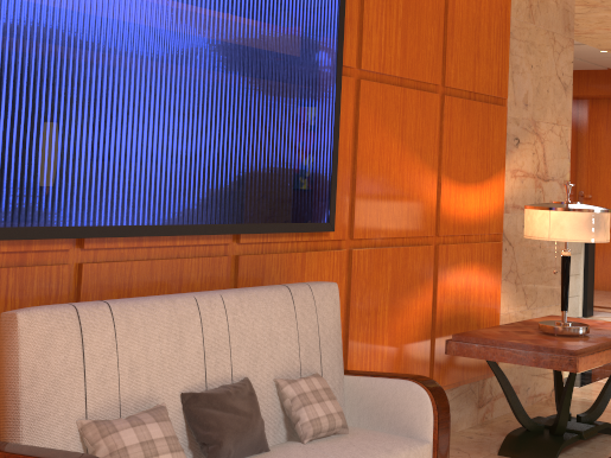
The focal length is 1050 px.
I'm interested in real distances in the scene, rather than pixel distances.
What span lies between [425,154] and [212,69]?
1.71m

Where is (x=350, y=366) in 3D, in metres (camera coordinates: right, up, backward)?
(0.21, -0.63, -5.01)

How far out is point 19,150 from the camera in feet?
11.1

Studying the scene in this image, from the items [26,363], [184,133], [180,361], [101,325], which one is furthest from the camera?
[184,133]

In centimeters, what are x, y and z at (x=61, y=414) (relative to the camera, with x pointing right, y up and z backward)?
(-71, -54, -328)

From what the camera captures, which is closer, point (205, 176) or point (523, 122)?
point (205, 176)

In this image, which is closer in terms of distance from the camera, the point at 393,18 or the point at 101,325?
the point at 101,325

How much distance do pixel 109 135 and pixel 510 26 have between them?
3.33 metres

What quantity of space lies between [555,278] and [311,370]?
3.17 meters

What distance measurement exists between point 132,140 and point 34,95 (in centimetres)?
44

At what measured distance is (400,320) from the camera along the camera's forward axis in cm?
533

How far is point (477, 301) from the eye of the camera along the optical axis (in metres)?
5.98

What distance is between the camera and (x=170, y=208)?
392cm

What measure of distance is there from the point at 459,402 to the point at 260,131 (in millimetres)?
2402

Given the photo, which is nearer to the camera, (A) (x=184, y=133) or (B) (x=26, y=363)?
(B) (x=26, y=363)

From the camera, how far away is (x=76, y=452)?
303 cm

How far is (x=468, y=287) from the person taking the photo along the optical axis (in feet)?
19.3

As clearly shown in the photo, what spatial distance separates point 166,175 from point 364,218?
1382mm

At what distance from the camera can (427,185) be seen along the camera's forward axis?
5.47m

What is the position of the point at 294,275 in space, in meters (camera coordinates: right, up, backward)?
(-0.04, -0.20, -4.62)

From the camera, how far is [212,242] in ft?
13.8

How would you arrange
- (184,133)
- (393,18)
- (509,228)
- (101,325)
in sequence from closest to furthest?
(101,325), (184,133), (393,18), (509,228)

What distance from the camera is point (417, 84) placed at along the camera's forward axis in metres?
5.37
